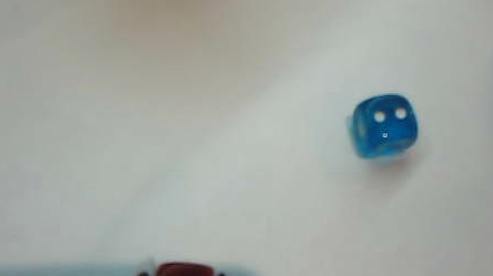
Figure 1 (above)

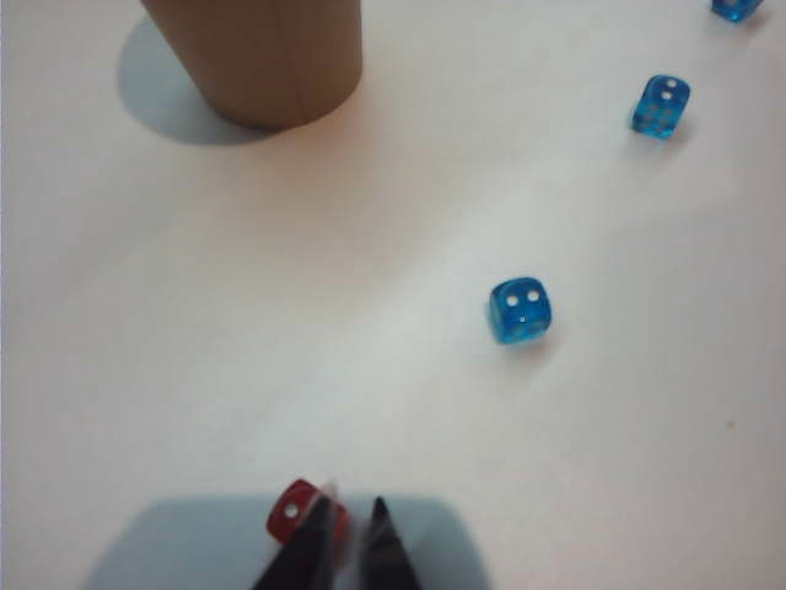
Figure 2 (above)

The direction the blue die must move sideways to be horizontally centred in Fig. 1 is left.
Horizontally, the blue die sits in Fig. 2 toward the right.
